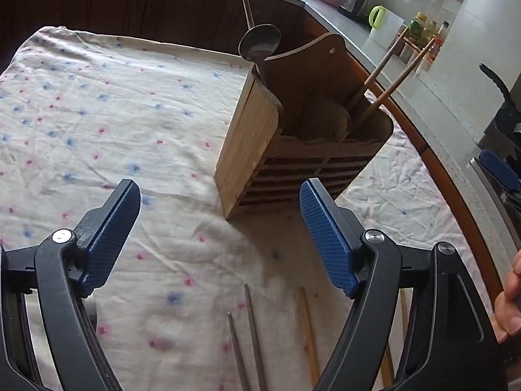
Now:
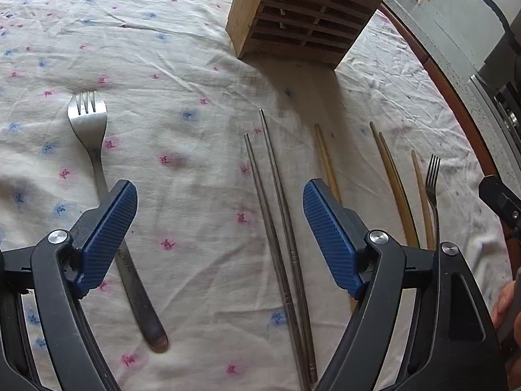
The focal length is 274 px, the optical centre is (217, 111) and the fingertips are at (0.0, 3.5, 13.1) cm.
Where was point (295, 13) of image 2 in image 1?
[288, 180]
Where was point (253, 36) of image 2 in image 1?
[241, 204]
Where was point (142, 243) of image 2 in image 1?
out of view
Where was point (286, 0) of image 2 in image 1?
[278, 173]
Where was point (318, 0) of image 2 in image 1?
[313, 166]
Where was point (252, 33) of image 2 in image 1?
[240, 202]
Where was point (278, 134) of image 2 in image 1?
[261, 305]
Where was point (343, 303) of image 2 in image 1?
out of view
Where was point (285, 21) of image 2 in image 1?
[276, 188]
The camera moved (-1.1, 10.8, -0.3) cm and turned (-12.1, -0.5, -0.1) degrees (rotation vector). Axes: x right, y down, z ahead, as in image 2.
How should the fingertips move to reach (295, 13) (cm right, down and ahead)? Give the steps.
Match in image 1: (288, 180)
Lens distortion: too large to triangulate
Estimated depth ≈ 24.9 cm
Right of the camera ≈ 7.7 cm
Down from the camera ≈ -9.6 cm
Offset = (right, down, depth) - fingertips = (7.7, -9.6, 24.9) - (0.0, 3.5, 13.1) = (7.7, -13.1, 11.8) cm
Between the fingers? no
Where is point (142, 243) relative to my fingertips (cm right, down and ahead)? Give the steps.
Match in image 1: out of view, so can't triangulate
Estimated depth ≈ 14.2 cm
Right of the camera ≈ -4.3 cm
Down from the camera ≈ 7.7 cm
Offset = (right, down, depth) - fingertips = (-4.3, 7.7, 14.2) - (0.0, 3.5, 13.1) = (-4.3, 4.2, 1.1) cm
Between the fingers? no
